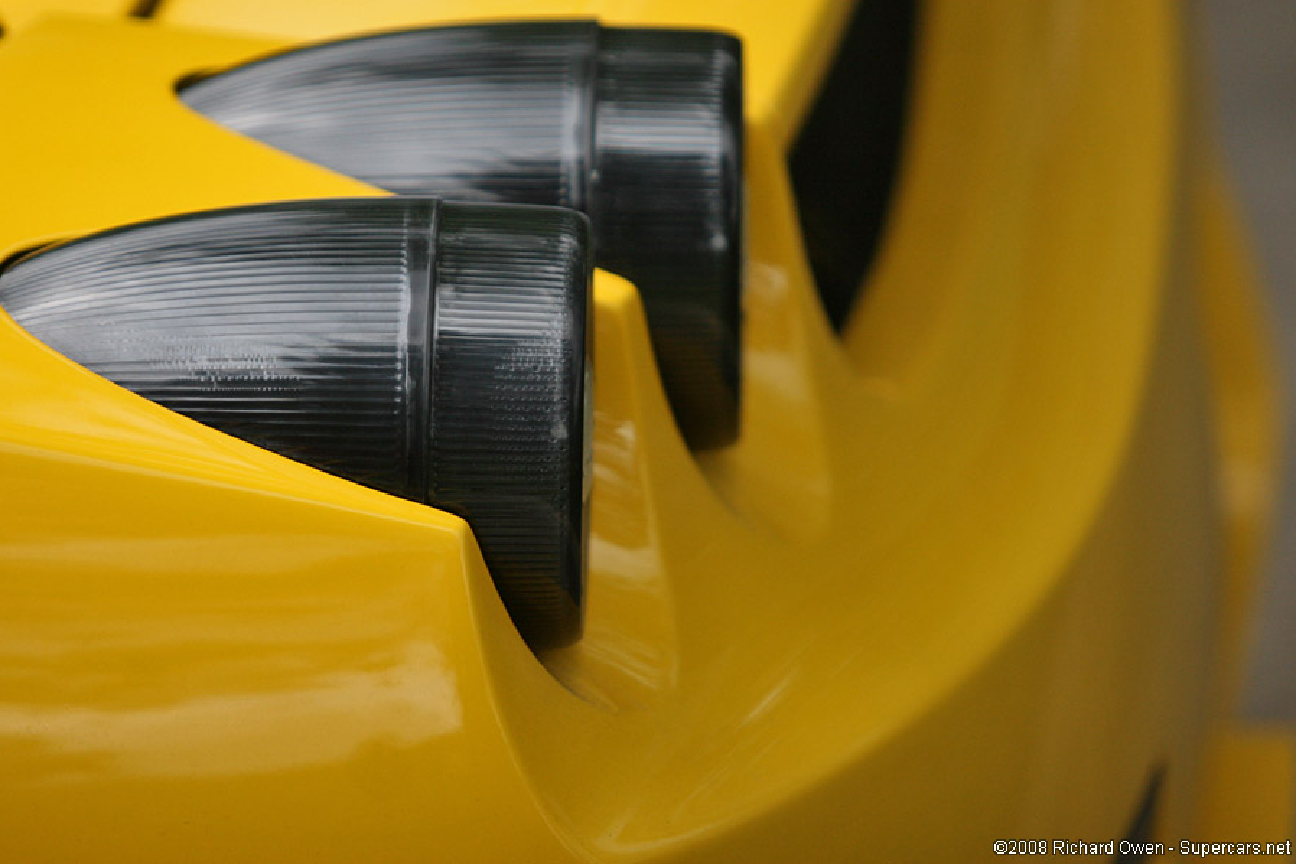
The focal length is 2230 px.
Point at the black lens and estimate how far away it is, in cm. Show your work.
Position in the image: (361, 358)
Opposite edges: (28, 256), (582, 437)
Span in pixels = √((582 − 28)² + (437 − 256)²) = 583 px
True span ≈ 17.0 cm
Depth = focal length × true span / span in pixels = 2230 × 17.0 / 583 = 65.0 cm
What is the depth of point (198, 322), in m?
0.659
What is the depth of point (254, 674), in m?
0.617
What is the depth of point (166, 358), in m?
0.653
